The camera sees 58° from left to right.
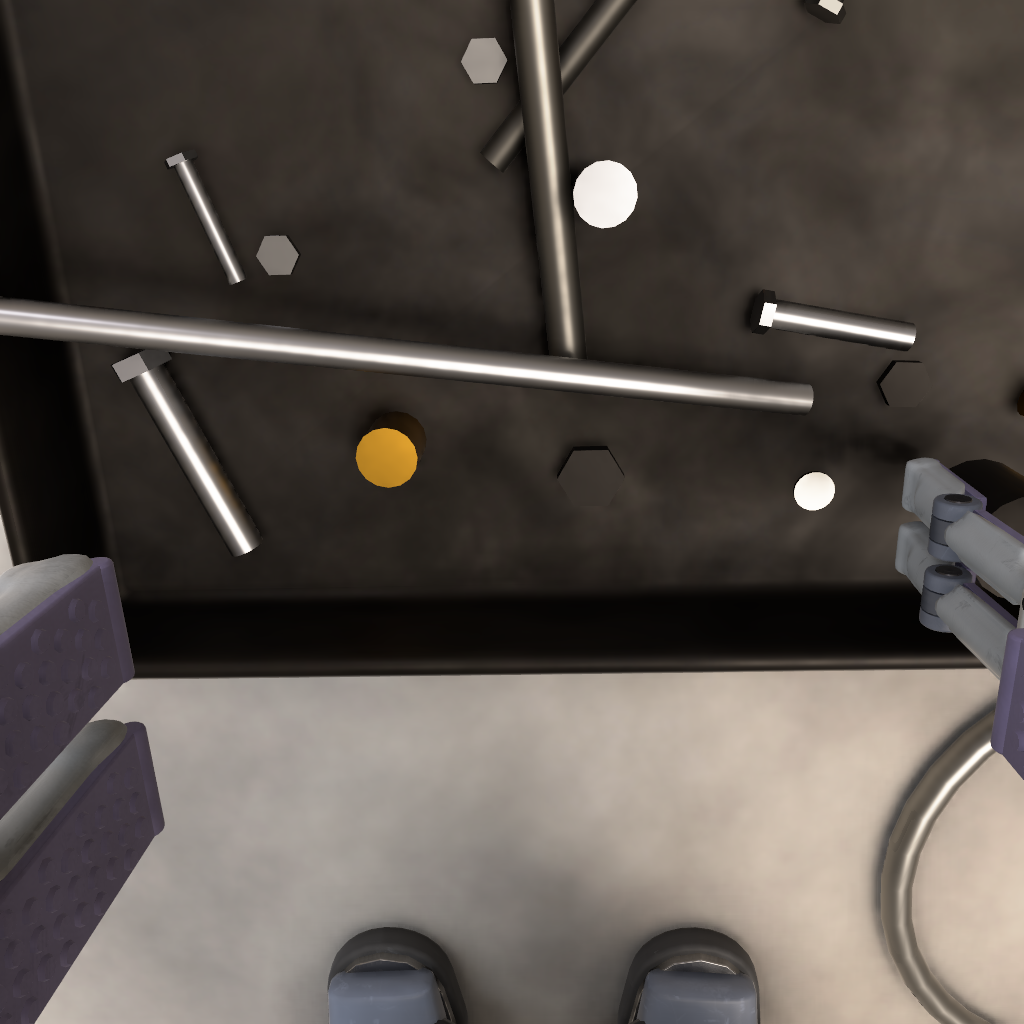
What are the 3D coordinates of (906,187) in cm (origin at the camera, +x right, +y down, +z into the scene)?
(15.9, -13.1, 37.0)

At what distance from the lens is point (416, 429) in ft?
1.311

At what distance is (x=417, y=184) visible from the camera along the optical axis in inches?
14.83

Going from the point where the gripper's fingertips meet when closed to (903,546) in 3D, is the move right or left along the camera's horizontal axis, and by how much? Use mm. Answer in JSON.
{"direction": "right", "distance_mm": 145}

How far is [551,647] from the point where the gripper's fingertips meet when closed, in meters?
0.259

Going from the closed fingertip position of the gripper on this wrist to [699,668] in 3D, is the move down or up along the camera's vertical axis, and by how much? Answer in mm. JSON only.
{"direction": "down", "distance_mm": 39}

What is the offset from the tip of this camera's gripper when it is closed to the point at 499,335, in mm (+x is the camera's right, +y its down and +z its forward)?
(-12, -101, 266)

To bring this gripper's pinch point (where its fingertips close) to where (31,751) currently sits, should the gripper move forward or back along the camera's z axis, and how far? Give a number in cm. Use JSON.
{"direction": "back", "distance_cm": 2.4}

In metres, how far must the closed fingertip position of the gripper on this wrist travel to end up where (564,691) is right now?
0.341

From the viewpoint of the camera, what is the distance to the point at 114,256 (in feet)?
1.283

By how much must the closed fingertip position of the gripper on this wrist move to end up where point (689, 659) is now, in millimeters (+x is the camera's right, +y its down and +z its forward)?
(66, 35, 248)

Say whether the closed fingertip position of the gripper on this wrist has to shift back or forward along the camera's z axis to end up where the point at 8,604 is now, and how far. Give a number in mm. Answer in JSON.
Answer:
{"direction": "back", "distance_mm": 21}

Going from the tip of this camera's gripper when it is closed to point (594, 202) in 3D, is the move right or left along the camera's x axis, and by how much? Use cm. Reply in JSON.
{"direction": "right", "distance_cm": 2.4}

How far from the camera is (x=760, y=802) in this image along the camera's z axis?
0.482 metres

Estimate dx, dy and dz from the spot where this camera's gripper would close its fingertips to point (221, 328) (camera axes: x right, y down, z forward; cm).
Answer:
(-11.6, -9.4, 21.4)

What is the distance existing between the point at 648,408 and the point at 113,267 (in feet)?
0.781

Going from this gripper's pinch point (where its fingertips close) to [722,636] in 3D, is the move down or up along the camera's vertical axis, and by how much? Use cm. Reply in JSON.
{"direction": "down", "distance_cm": 2.8}

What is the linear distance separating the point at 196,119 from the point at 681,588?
290 mm

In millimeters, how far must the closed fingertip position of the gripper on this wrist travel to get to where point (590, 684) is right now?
340

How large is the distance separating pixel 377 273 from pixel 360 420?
6.5cm
